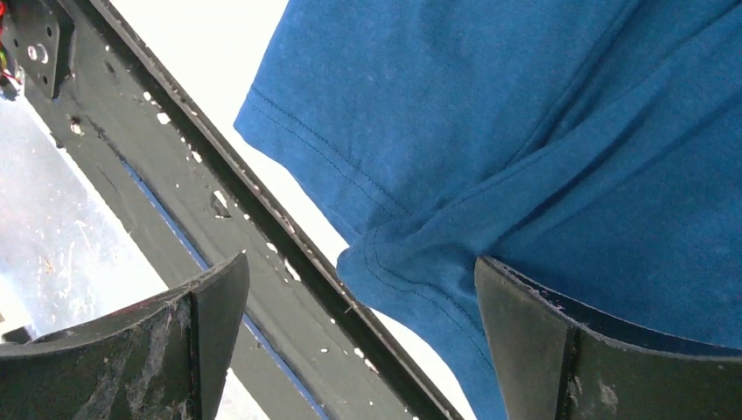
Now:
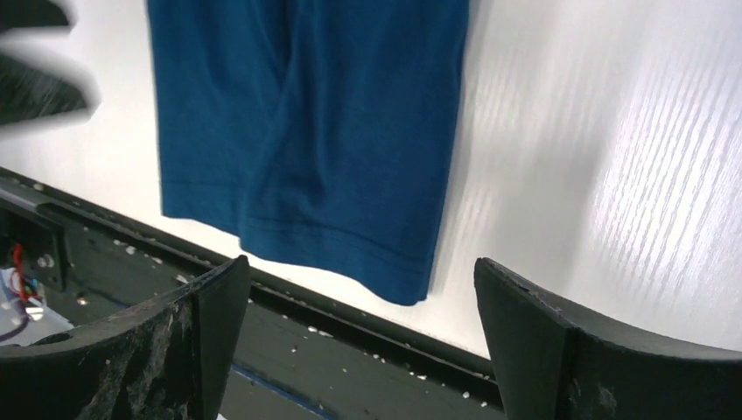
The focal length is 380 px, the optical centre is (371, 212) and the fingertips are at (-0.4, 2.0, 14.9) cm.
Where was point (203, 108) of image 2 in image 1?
[375, 36]
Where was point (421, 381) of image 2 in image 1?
out of view
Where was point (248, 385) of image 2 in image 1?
[254, 346]
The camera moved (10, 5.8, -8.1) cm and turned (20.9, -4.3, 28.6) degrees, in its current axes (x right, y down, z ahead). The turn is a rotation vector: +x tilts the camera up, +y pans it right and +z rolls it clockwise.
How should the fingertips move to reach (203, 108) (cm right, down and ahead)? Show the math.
Match in image 1: (375, 36)
Lens distortion: small
Without the rotation = (375, 36) rotated by (-20.9, 4.3, -28.6) degrees = (356, 192)
Shift in x = 356 - 203 = 153 px
Pixels from centre = 356 - 371 = -15 px
Depth = (focal length × move right - pixels from centre × move ahead) / shift = (380 × 10 - (-15) × (-8.1)) / 153 = (3800 - 121.5) / 153 = 3678.5 / 153 = 24.0 cm
Right of the camera ≈ -10.8 cm
Down from the camera ≈ -6.7 cm
Offset = (right, down, depth) - fingertips = (-10.8, -6.7, 24.0) - (-0.4, 2.0, 14.9) = (-10.4, -8.7, 9.1) cm
Between the fingers? no
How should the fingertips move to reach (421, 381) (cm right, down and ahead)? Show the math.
Match in image 1: out of view, so can't triangulate
Depth by eye ≈ 21.7 cm
Right of the camera = (x - centre x) × depth / focal length = (421 - 371) × 21.7 / 380 = 2.9 cm
Down from the camera = (y - centre y) × depth / focal length = (381 - 212) × 21.7 / 380 = 9.7 cm
Offset = (right, down, depth) - fingertips = (2.9, 9.7, 21.7) - (-0.4, 2.0, 14.9) = (3.3, 7.7, 6.8) cm
Between the fingers? no
